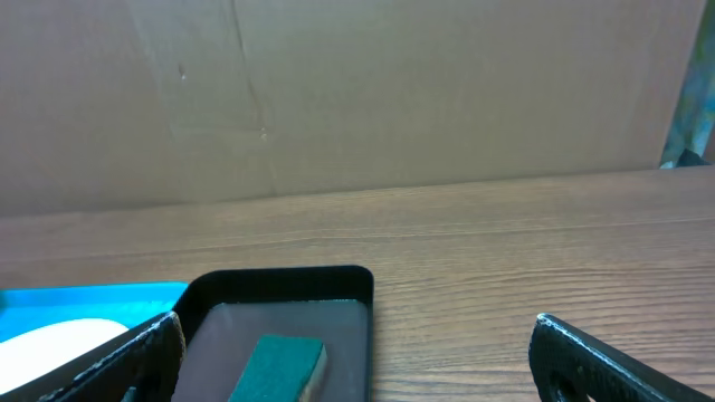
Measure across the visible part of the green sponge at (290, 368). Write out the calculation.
Real size ≈ 6.1 cm
Endpoints: (245, 368), (324, 368)
Size in the image = 324 - 245 = 79 px
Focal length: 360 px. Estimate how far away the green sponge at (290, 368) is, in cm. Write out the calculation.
Distance from the camera = focal length · real size / size in the image = 360 · 6.1 / 79 = 27.8 cm
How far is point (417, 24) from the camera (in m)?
0.52
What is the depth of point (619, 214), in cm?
47.4
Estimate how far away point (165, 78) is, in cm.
56.7
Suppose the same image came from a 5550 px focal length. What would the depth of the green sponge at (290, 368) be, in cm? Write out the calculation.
Distance from the camera = focal length · real size / size in the image = 5550 · 6.1 / 79 = 428.5 cm
